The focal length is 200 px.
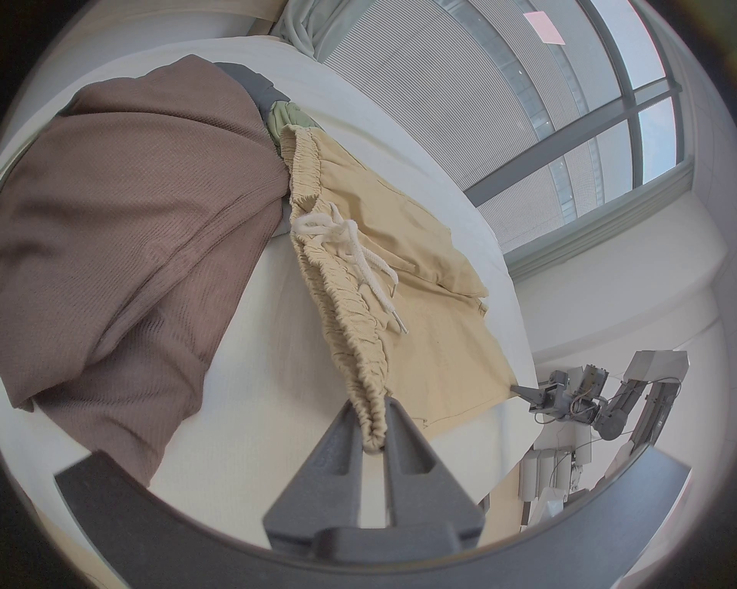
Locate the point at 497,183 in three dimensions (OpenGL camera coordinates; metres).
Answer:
(0.901, 0.786, -1.129)

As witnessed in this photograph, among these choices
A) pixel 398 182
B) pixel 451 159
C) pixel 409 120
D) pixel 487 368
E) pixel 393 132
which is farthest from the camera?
pixel 451 159

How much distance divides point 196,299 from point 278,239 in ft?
0.32

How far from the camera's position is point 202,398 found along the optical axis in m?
0.10

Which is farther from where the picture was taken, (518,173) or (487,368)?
(518,173)

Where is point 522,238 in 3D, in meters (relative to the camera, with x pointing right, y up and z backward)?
(1.410, 0.521, -1.504)

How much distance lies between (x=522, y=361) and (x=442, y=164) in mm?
1282

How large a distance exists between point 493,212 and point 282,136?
166.8 centimetres

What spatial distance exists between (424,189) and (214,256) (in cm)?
57.8

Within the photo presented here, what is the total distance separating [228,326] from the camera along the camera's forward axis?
0.13m

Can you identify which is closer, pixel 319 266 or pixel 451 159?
pixel 319 266

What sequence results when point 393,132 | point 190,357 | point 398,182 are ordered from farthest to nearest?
point 393,132
point 398,182
point 190,357

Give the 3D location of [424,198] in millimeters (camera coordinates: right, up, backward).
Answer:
(153, 264, -502)

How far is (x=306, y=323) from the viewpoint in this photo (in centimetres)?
17.5

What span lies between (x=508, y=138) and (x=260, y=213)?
1.59 metres

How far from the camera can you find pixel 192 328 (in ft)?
0.35

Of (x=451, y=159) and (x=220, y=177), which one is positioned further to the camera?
(x=451, y=159)

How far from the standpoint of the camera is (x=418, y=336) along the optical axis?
0.778 ft

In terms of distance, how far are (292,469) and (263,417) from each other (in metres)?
0.05

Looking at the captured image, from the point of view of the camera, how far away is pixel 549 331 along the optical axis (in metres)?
1.46

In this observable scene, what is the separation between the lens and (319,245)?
0.12 meters

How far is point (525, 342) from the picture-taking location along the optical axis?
0.84m

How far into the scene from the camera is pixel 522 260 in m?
1.53
